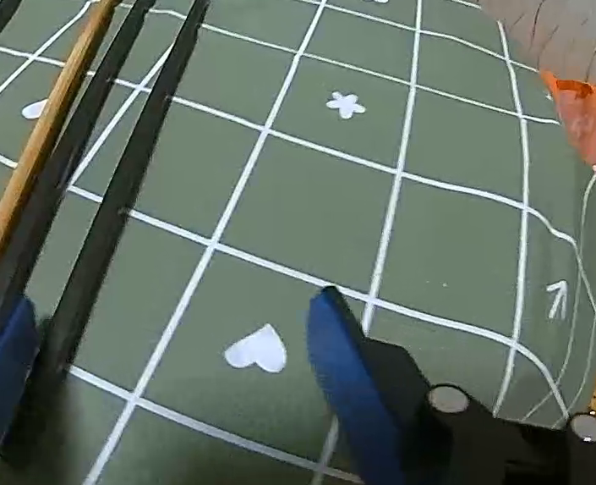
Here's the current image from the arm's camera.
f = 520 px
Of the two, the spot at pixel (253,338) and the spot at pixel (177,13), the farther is the spot at pixel (177,13).
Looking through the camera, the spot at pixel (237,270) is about 145 millimeters away.
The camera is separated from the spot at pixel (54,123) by 156 millimeters.
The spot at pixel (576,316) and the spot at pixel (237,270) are 138 millimeters apart.
